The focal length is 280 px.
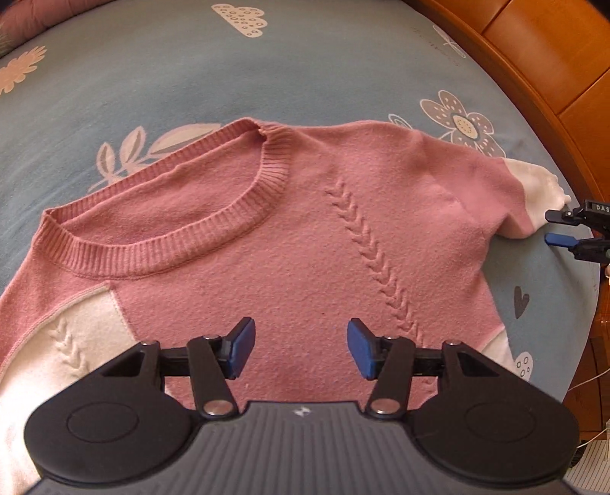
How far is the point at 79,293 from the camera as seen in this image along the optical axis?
15.5cm

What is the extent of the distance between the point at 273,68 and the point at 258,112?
0.261 ft

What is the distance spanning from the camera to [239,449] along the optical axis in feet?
0.16

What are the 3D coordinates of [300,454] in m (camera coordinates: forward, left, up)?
(0.047, 0.000, -0.040)

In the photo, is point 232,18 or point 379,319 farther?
point 232,18

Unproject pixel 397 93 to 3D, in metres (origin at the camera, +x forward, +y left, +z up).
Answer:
(0.308, -0.122, 0.211)

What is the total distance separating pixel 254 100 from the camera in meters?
0.24

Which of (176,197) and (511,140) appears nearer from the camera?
(176,197)

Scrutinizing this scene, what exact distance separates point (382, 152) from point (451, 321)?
16.9 centimetres

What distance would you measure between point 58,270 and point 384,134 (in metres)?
0.31

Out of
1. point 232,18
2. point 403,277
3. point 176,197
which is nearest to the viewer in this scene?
point 176,197

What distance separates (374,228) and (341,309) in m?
0.07

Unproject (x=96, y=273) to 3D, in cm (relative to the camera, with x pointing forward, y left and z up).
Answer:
(16.2, 14.5, -1.1)

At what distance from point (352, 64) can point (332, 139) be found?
6.39 inches

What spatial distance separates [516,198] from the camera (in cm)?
29.5

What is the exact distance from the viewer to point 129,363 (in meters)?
0.08

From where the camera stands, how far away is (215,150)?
20.8 cm

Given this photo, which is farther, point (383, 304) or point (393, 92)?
point (393, 92)

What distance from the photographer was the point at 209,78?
24.0 cm

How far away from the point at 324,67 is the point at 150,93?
0.661 feet

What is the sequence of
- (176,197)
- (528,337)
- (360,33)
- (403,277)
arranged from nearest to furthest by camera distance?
(176,197) → (403,277) → (528,337) → (360,33)

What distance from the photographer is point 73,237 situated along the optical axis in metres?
0.16

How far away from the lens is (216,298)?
18.0 cm
